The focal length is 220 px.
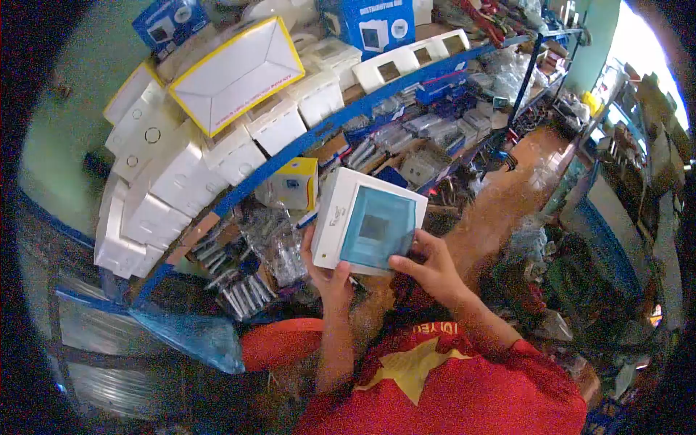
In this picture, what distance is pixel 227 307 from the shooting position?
67.2 cm

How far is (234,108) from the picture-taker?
0.725ft

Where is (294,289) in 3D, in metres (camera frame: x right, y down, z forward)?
(-0.227, 0.250, 0.731)

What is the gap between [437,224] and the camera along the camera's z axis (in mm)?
1410

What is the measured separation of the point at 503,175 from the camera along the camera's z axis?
1.448 meters

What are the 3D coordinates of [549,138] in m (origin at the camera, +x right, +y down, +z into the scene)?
(1.864, -0.774, 1.472)

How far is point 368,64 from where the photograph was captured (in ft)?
1.007

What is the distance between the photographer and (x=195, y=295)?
634 mm

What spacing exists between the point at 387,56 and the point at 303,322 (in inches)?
30.94

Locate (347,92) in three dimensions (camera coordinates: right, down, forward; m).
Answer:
(-0.020, -0.216, 0.343)

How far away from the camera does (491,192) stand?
4.761ft

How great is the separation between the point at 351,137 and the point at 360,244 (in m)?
0.574

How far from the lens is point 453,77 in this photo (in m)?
0.812

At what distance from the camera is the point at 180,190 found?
0.261 meters

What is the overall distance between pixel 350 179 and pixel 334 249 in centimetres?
9.8
